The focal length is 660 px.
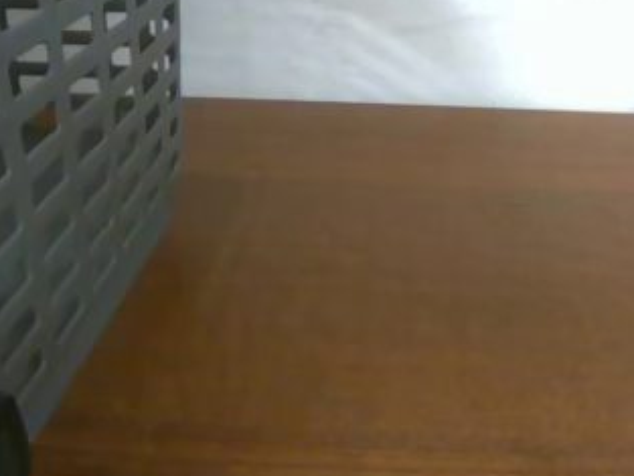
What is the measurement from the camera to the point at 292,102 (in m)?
0.62

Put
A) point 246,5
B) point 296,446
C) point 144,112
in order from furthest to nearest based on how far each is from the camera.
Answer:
point 246,5 > point 144,112 > point 296,446

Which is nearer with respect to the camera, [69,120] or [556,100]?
[69,120]

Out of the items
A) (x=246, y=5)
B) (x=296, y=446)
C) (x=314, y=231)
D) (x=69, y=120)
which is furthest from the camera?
(x=246, y=5)

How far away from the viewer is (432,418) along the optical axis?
31.2 centimetres

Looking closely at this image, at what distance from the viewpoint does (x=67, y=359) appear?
0.32 m

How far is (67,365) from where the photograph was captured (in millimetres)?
320

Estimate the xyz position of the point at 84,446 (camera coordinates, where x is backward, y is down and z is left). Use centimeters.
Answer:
(-30.4, 9.2, 10.3)

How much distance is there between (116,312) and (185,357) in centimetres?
5.7

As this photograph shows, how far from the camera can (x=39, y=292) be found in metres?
0.27

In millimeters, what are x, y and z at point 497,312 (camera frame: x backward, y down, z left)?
(-371, 42, -103)

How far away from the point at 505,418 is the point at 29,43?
25.4 cm

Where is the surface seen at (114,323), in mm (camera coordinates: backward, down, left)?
(-372, 46, 110)

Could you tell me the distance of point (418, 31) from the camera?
23.24 inches

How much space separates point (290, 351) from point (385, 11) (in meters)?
0.36

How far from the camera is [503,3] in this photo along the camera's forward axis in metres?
0.56

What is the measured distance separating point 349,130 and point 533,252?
0.21 m

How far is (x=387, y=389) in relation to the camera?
0.33m

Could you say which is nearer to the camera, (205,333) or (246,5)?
(205,333)

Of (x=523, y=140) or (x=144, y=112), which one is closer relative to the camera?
(x=144, y=112)

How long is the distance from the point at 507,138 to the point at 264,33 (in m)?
0.25

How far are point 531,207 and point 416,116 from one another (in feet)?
0.55

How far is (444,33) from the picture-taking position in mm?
588
